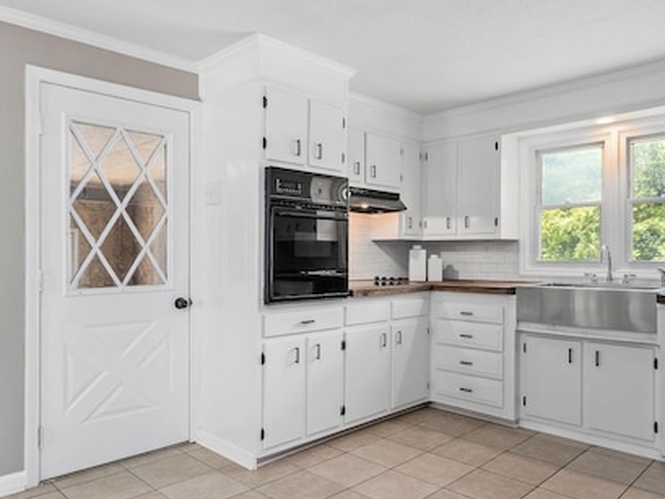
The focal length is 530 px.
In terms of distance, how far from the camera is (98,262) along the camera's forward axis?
3162 mm

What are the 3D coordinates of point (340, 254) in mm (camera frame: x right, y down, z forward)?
(60, 35, 3624)

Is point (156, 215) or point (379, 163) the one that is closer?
point (156, 215)

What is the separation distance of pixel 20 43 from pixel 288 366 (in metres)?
2.30

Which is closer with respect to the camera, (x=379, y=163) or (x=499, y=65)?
(x=499, y=65)

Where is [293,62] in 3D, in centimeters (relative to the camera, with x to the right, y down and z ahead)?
(-24, -116, 337)

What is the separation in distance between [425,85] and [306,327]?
203cm

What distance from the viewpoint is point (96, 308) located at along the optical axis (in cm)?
314

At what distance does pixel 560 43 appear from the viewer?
3166 mm

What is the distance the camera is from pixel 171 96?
11.4 ft

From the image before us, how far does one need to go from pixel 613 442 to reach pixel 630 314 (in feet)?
2.78

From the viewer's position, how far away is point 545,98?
407 cm

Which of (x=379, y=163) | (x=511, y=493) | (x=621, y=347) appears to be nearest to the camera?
(x=511, y=493)

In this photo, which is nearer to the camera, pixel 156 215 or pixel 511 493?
pixel 511 493

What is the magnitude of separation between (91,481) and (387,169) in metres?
3.05

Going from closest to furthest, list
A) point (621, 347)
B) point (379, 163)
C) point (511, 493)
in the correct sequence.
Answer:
point (511, 493) → point (621, 347) → point (379, 163)

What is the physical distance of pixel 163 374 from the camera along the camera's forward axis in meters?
3.43

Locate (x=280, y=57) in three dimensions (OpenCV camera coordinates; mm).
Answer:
(-312, -1166, 3297)

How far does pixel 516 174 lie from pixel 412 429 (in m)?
2.30

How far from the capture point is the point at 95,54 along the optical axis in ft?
10.4

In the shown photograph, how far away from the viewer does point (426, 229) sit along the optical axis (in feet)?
15.7

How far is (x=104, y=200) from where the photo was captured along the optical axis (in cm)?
320

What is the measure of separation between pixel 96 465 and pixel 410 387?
223cm
